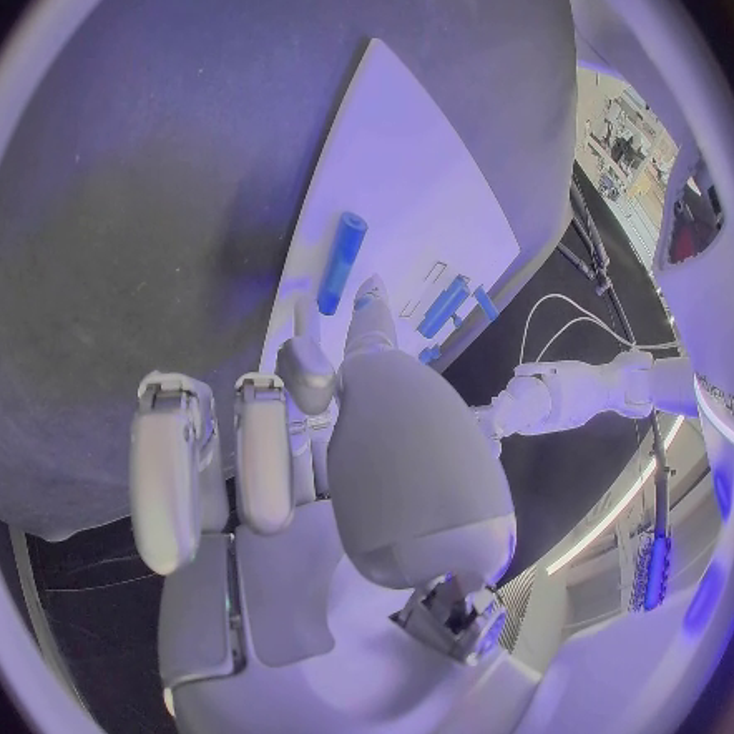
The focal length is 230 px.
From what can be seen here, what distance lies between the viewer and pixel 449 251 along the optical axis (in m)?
0.188

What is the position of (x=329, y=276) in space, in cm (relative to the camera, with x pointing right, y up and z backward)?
(-2.0, 3.9, -11.6)

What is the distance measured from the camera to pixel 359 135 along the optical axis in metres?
0.076

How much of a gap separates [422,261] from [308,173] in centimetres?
11.7

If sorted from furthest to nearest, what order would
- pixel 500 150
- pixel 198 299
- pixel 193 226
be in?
pixel 500 150 > pixel 198 299 > pixel 193 226

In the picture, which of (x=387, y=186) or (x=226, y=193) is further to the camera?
(x=387, y=186)

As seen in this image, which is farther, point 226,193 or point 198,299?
point 198,299

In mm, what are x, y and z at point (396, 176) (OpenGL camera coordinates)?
(17, 81, -103)

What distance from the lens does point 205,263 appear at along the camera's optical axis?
80mm

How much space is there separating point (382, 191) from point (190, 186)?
0.299 feet

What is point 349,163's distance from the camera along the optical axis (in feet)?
0.278

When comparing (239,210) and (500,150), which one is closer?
(239,210)

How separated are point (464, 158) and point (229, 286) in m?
0.154

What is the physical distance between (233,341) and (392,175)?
0.122 meters

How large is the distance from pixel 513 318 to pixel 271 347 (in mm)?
782

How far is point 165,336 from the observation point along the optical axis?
88 millimetres

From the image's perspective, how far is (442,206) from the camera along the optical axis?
0.140 metres

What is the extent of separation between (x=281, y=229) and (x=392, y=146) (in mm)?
63

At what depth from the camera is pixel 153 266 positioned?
63mm

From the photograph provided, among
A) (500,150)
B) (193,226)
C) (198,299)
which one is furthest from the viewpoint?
(500,150)

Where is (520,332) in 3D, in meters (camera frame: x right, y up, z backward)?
(0.523, 0.090, -0.663)

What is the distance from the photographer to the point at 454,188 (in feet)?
0.432

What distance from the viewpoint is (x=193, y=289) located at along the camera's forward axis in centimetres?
8.4
